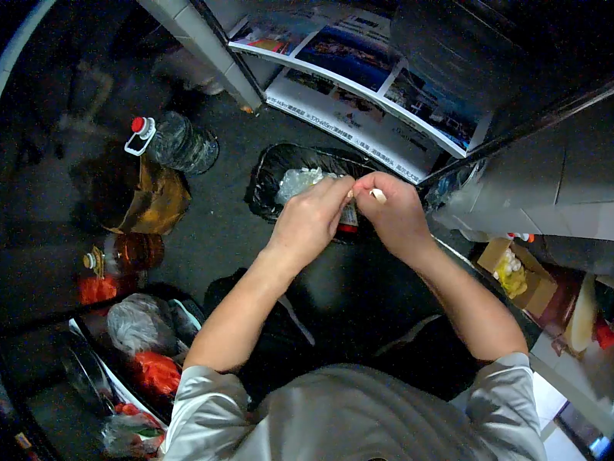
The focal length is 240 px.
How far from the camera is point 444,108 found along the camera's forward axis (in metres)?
0.332

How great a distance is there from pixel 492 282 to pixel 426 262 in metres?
0.531

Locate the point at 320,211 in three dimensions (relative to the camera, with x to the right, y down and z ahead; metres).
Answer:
(0.015, -0.022, 0.274)

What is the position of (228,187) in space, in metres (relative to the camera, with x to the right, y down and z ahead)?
(-0.279, -0.152, 0.798)

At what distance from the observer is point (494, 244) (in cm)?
54.8

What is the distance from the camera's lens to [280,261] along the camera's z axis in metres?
0.296

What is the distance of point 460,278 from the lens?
0.792 ft

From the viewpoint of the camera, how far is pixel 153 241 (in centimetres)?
74.9

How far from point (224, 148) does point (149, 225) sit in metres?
0.375

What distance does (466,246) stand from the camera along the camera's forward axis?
0.634 m

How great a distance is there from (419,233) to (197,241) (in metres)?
0.787

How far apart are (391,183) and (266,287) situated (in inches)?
7.86

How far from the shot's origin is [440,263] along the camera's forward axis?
250mm

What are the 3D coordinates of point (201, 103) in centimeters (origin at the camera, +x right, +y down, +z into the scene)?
(-38.7, -46.5, 71.0)

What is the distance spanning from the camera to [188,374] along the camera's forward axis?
0.802 ft

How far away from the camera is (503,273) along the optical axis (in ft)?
1.751

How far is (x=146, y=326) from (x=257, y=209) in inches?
18.82
